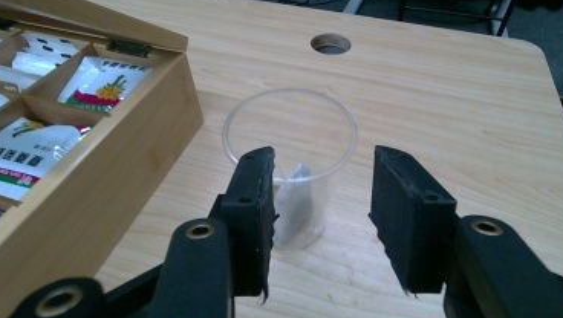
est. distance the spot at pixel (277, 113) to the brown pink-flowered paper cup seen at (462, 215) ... No brown pink-flowered paper cup visible.
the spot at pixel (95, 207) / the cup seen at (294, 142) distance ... 12.9 cm.
